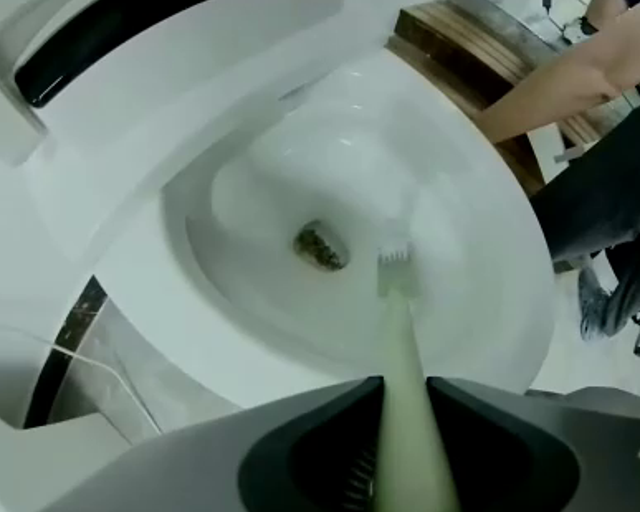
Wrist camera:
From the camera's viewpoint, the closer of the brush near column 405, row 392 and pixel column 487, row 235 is the brush near column 405, row 392.
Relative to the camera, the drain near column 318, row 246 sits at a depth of 45.7 cm.
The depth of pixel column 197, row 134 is 20.2 cm.
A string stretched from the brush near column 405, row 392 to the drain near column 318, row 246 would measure 37.5 cm.
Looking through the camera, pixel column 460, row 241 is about 28.8 cm away.
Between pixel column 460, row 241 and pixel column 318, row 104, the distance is 26.1 cm.
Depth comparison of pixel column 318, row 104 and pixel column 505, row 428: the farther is pixel column 318, row 104.
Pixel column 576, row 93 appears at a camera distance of 17.1 cm.
